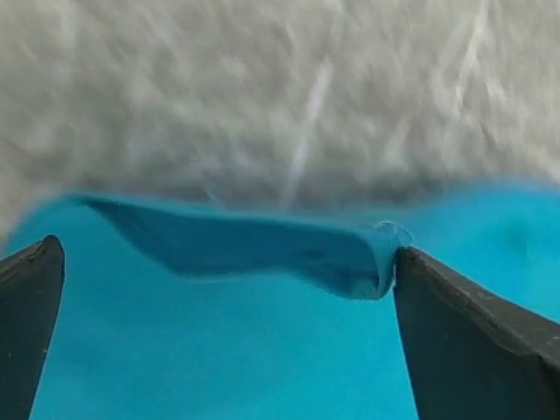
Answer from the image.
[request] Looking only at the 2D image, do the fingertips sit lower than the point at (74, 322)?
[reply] No.
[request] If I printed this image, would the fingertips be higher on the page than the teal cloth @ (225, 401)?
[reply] Yes.
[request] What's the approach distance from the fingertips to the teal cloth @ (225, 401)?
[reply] Roughly 1.0 in ahead of the tips.
